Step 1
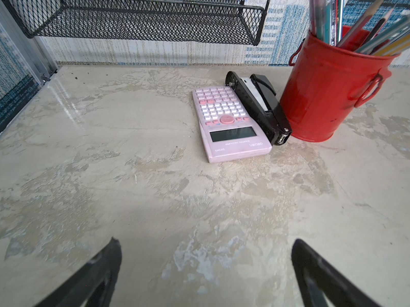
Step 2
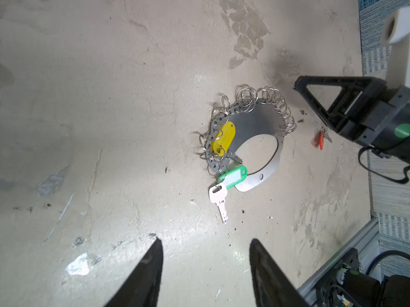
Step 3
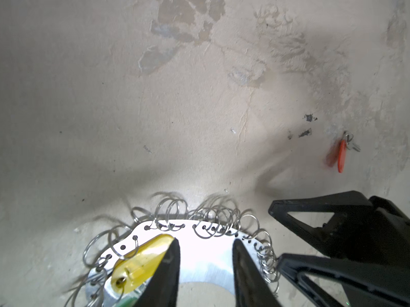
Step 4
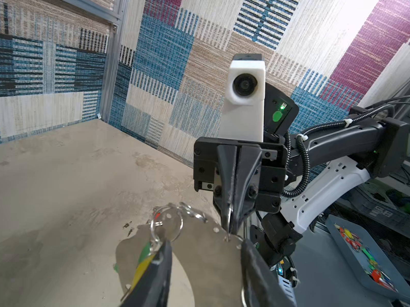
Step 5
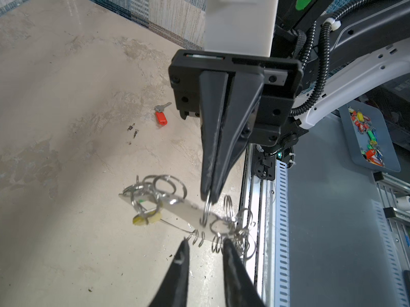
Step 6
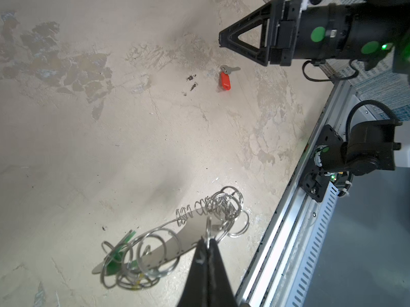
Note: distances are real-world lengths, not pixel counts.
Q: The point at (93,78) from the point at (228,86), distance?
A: Roughly 0.254 meters
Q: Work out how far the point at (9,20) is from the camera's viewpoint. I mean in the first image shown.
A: Roughly 0.294 meters
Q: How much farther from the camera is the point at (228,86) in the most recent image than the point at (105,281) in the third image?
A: 0.248 meters
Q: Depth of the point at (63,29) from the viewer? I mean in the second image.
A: Roughly 0.145 meters
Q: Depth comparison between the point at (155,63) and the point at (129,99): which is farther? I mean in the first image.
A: The point at (155,63)
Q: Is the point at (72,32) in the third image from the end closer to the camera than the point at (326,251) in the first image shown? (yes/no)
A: No
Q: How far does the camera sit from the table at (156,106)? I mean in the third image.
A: Roughly 0.130 meters
